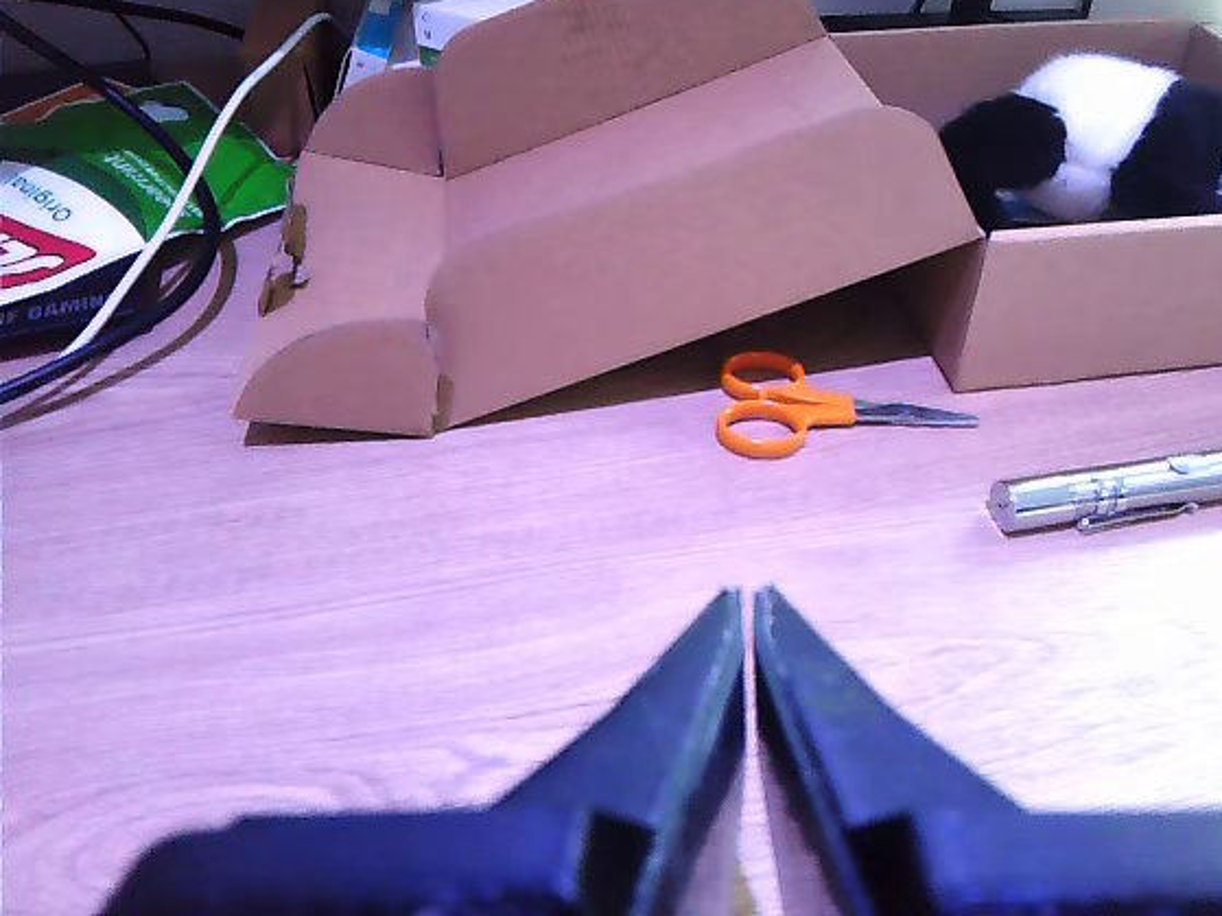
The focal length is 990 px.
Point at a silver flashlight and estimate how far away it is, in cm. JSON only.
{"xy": [1146, 486], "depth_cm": 32.2}
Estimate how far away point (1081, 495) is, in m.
0.319
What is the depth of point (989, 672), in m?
0.280
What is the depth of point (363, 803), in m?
0.245
